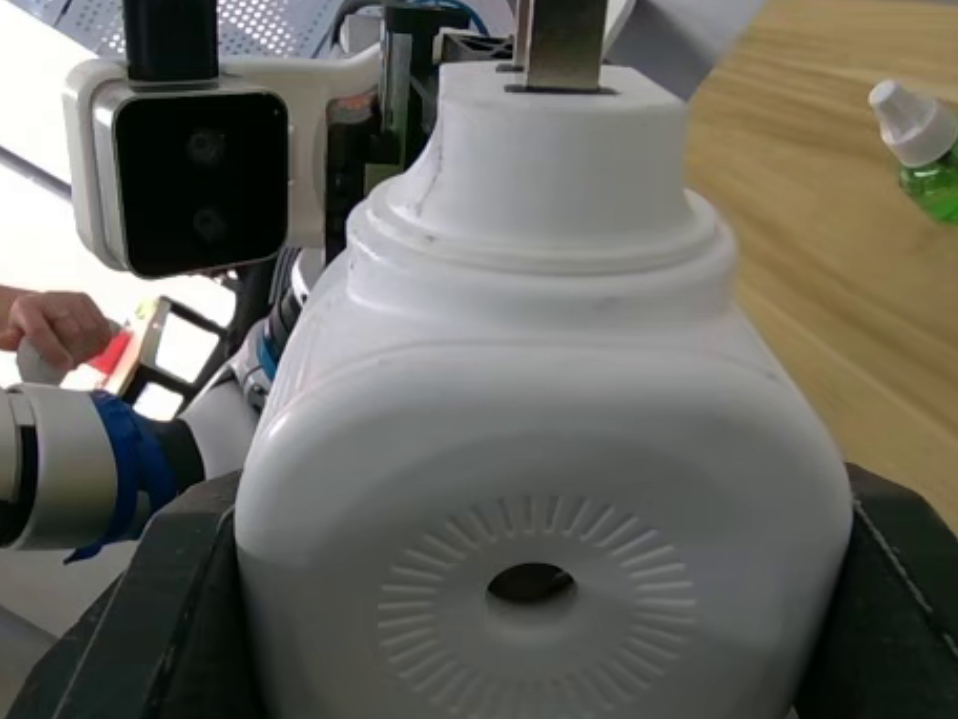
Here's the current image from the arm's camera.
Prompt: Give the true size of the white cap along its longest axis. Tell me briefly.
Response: About 1.8 inches.

